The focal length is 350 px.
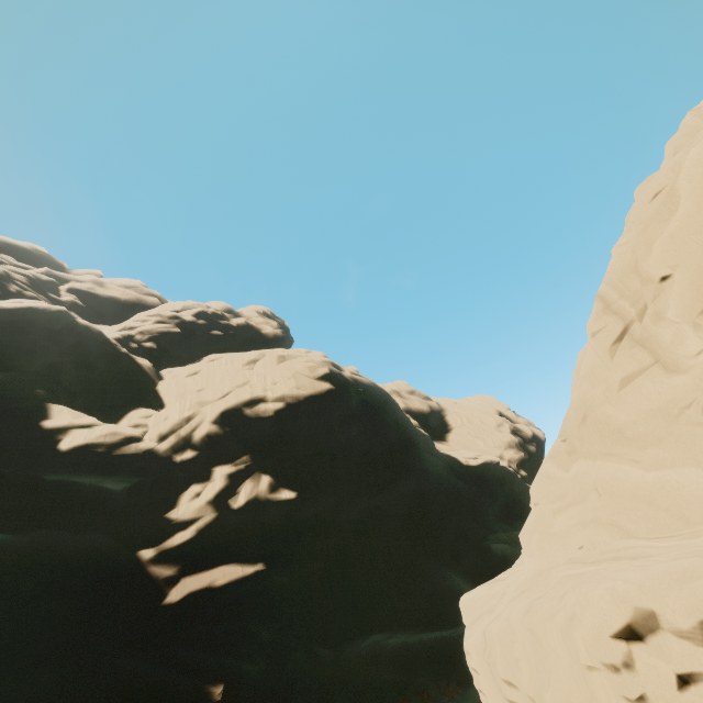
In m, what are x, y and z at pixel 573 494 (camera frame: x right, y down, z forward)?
(8.57, 5.52, 13.54)

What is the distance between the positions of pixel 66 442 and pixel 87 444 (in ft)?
4.99

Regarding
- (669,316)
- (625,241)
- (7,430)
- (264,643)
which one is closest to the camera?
(669,316)

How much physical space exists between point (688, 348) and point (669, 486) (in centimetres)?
521

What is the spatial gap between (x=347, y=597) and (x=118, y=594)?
17.9 m

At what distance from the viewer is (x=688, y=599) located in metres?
7.70

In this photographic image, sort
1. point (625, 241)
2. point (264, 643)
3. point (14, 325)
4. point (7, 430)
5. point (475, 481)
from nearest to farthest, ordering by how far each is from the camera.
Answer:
point (625, 241)
point (264, 643)
point (7, 430)
point (14, 325)
point (475, 481)

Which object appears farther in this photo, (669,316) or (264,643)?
(264,643)

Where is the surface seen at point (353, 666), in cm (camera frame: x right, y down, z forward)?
(14, 2640, 2948)

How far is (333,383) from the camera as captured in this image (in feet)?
145

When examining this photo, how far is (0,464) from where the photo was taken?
1156 inches

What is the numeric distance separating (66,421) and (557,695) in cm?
3991

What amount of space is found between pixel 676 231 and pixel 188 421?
128ft

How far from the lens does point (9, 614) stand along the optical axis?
19922 mm

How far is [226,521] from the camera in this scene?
103 ft

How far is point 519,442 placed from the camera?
7450 centimetres

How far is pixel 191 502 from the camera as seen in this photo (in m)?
31.2

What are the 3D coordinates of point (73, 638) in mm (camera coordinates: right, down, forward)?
(-16648, 17174, 21016)

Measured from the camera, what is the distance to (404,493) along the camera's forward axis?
147 ft

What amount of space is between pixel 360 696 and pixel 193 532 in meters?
19.1

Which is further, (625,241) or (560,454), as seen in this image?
(625,241)

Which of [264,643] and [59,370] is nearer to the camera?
[264,643]

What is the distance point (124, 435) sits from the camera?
3372 cm
